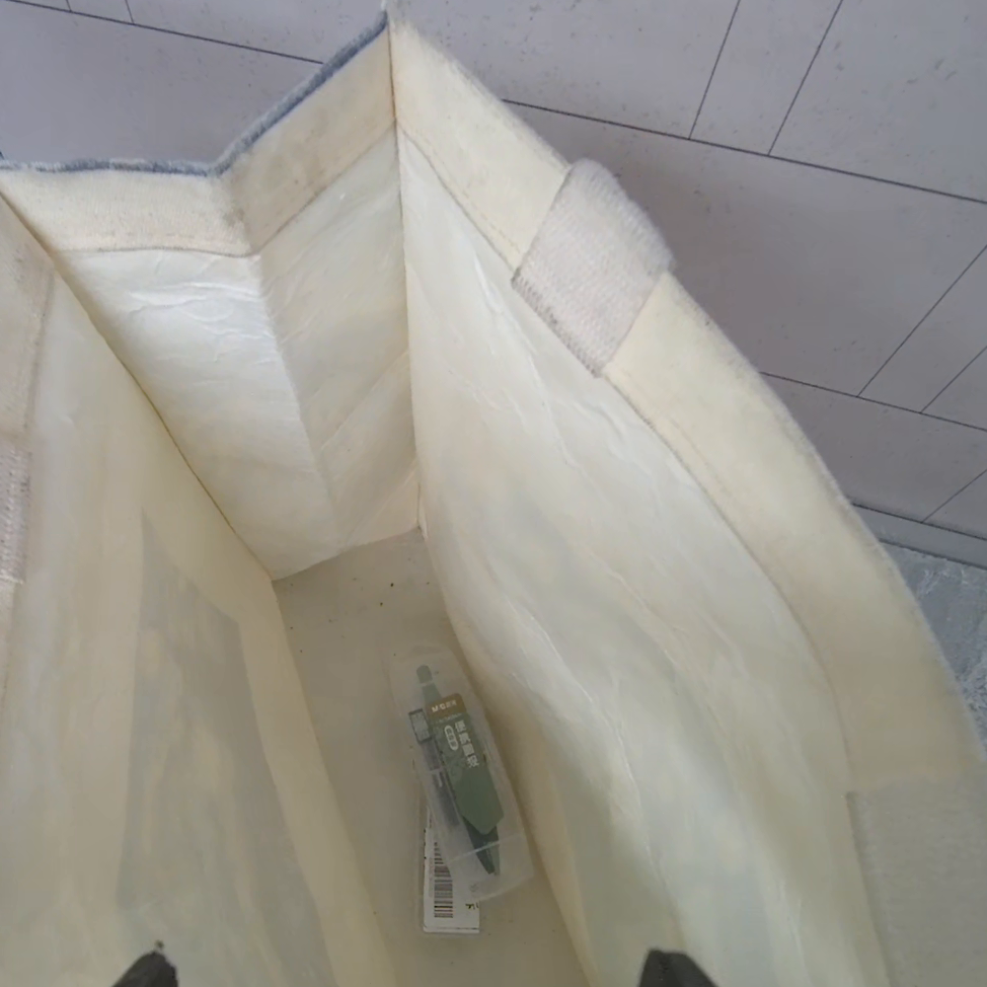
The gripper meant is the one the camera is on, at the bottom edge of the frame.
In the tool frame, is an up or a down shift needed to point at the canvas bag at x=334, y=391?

It's up.

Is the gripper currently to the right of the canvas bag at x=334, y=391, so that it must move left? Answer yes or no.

Yes.

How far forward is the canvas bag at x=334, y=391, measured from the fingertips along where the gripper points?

22.7 centimetres along the approach axis.

